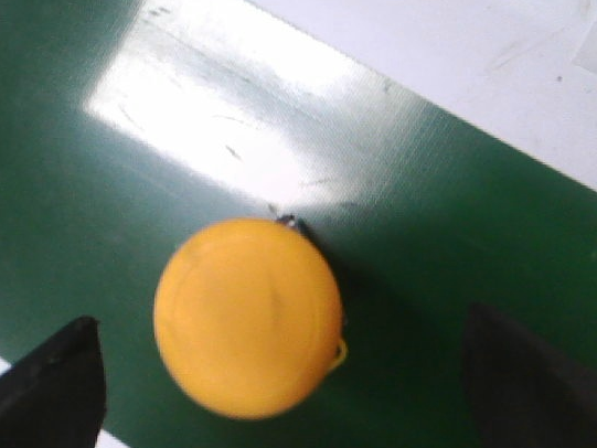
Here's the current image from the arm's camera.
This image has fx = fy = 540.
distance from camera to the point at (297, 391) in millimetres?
111 mm

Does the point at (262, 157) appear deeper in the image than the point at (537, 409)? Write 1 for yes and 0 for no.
1

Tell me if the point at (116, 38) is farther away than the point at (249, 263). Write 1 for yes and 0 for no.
1

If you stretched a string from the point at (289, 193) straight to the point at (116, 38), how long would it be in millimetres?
82 mm

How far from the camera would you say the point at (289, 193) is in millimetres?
181 mm

